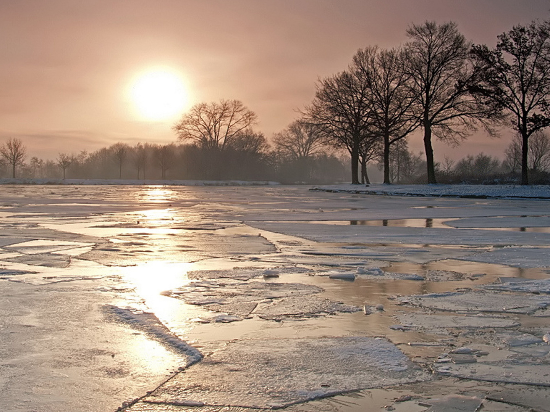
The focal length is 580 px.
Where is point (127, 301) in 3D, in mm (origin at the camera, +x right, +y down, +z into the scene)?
(-1342, 873, 5323)

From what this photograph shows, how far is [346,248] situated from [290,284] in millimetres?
3289

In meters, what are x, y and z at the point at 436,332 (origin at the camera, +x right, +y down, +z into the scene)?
(1.21, 0.94, 4.33)

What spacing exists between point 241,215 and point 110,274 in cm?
1039

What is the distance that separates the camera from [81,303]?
5220 millimetres

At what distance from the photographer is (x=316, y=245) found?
386 inches

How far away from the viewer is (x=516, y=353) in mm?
3834

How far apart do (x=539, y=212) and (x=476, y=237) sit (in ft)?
28.5

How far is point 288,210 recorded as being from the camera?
1976cm

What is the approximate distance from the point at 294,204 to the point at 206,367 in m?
20.5

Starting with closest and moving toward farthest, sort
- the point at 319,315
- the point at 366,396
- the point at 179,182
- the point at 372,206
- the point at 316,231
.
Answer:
the point at 366,396
the point at 319,315
the point at 316,231
the point at 372,206
the point at 179,182

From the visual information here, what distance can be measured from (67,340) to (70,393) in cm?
106

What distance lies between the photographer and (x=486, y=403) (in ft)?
9.83

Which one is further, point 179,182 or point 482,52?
point 179,182

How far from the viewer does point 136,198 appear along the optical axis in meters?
28.6

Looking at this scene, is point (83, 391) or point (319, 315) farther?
point (319, 315)

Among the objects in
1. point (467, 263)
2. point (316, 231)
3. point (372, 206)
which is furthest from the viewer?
point (372, 206)

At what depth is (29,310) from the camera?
4.94m

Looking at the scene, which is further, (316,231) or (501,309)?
(316,231)

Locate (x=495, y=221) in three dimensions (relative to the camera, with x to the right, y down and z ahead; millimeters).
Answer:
(5701, 409, 14903)

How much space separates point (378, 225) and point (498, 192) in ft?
65.6

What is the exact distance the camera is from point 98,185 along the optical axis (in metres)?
66.6

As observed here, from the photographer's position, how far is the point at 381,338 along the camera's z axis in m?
4.11
